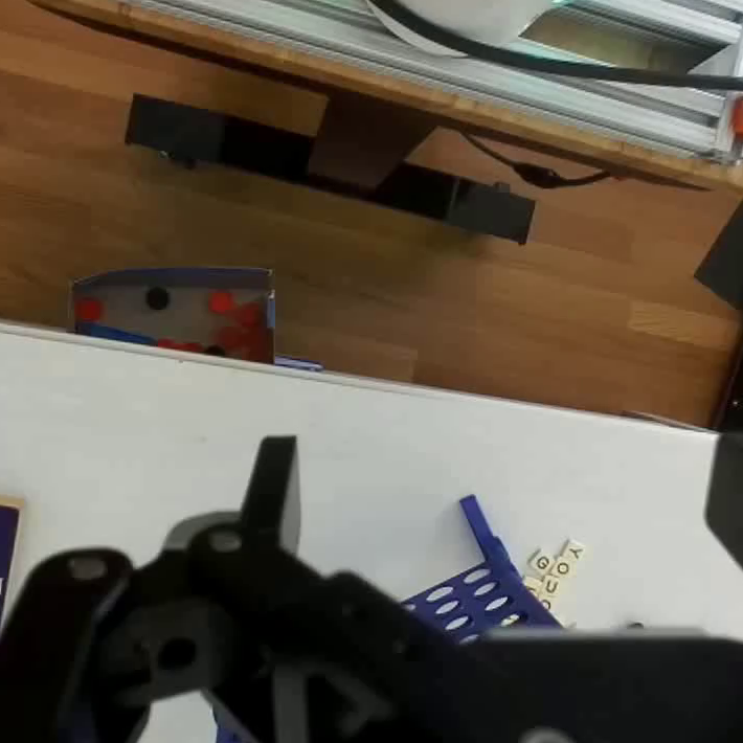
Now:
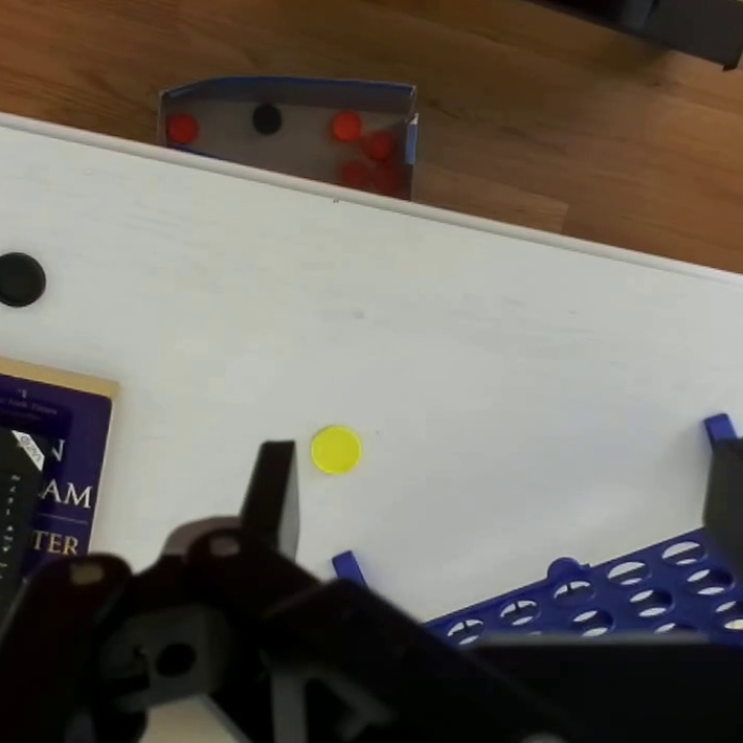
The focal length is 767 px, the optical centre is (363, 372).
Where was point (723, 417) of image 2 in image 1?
[472, 497]
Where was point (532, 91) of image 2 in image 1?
[379, 264]
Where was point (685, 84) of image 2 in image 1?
[499, 254]
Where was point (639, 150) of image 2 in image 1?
[470, 305]
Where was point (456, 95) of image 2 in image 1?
[319, 270]
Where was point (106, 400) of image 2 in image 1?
[15, 510]
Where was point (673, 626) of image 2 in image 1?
hidden
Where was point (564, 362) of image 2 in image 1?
[353, 464]
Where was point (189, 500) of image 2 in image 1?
hidden
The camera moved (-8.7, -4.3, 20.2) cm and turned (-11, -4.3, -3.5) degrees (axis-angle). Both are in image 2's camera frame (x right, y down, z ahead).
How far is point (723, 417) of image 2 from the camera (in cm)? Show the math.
Same point in image 1: (472, 497)
Lens distortion: small
With the camera's turn undone = (472, 497) rotated by (11, 4.3, 3.5) degrees = (526, 357)
Shift in x = 526 - 723 = -197 px
Pixels from centre = 526 - 363 = 163 px
Depth = (focal length * move right - pixels from centre * move ahead) / shift = (767 * (-8.7) - 163 * 20.2) / (-197) = (-6672.9 - 3292.6) / (-197) = -9965.5 / (-197) = 50.6 cm
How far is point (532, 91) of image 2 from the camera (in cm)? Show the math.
Same point in image 1: (379, 264)
Lens distortion: small
With the camera's turn undone = (379, 264) rotated by (11, 4.3, 3.5) degrees = (451, 110)
Shift in x = 451 - 532 = -81 px
Pixels from centre = 451 - 363 = 88 px
Depth = (focal length * move right - pixels from centre * move ahead) / shift = (767 * (-8.7) - 88 * 20.2) / (-81) = (-6672.9 - 1777.6) / (-81) = -8450.5 / (-81) = 104.3 cm
